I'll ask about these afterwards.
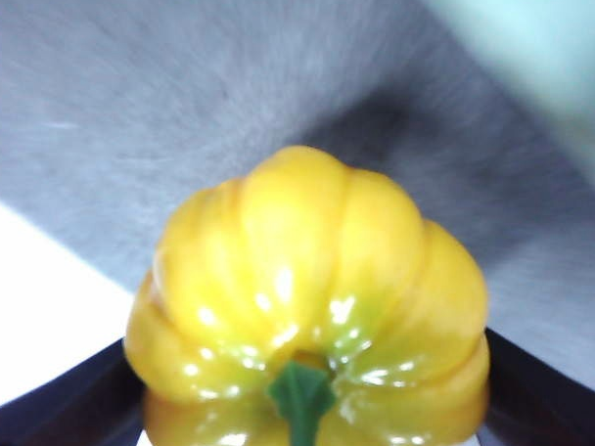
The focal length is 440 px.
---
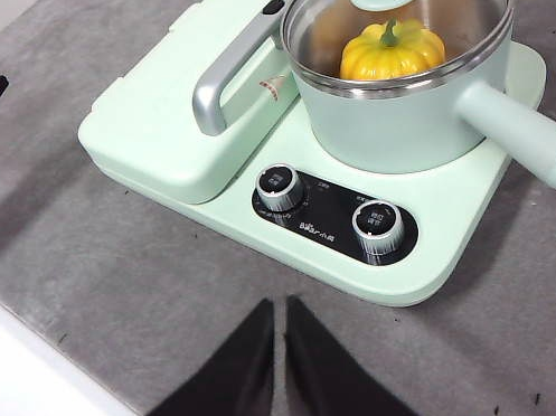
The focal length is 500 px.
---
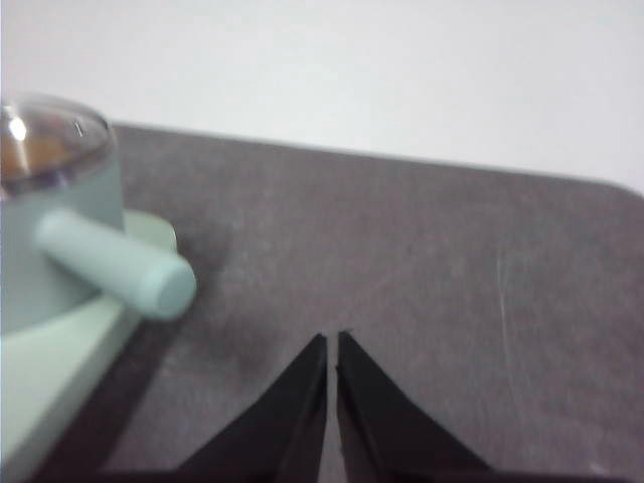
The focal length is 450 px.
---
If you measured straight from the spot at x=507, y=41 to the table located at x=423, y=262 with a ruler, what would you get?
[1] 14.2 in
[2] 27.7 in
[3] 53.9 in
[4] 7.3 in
1
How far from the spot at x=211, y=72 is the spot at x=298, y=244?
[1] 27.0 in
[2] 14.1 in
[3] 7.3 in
2
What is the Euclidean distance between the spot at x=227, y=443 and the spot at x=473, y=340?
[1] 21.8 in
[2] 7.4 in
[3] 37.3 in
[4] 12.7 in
4
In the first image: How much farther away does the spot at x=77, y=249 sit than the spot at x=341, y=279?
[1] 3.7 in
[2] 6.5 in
1
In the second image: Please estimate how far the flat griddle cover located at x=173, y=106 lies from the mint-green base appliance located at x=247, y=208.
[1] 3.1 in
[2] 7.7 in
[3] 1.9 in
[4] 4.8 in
4
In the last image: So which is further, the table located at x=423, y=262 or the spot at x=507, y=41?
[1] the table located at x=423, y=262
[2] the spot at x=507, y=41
2
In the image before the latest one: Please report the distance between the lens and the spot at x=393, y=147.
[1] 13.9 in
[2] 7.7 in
1
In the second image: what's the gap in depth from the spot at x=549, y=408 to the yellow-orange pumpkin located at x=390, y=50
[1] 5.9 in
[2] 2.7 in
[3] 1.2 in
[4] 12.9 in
2
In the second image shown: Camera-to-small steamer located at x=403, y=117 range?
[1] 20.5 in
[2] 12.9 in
2
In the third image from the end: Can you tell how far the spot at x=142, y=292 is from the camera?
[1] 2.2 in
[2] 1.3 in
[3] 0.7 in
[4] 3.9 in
4
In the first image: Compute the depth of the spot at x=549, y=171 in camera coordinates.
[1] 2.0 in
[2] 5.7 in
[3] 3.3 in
2
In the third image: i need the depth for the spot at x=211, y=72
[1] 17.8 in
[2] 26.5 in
2
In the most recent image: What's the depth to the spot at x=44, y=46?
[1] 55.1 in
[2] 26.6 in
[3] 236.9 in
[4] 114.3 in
2
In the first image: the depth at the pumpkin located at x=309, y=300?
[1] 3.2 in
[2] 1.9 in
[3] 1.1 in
1
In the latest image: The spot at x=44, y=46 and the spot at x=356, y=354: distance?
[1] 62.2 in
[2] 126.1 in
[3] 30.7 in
3
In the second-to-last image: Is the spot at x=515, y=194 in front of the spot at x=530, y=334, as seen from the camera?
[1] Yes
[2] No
2
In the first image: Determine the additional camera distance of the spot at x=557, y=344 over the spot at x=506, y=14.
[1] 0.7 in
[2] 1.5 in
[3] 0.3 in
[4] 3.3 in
2
